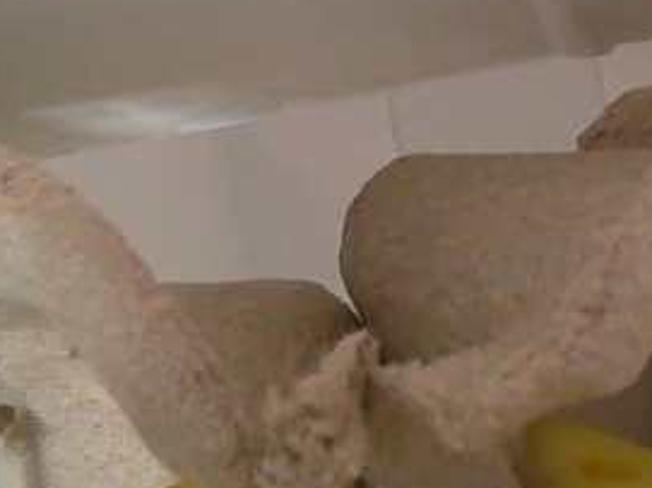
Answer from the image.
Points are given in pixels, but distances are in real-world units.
Question: Please compute the straight-line distance between point column 472, row 219 and point column 18, row 205. Reply in plain English.
Answer: The vector from point column 472, row 219 to point column 18, row 205 has a length of 0.038 meters.

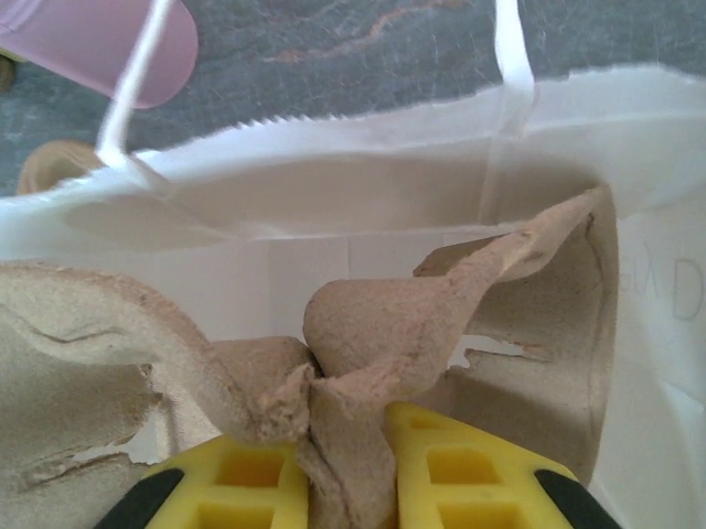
Question: Please compute the straight-line distance between point column 254, row 456 and point column 113, row 19. Reply in plain English.
Answer: The vector from point column 254, row 456 to point column 113, row 19 has a length of 0.329 meters.

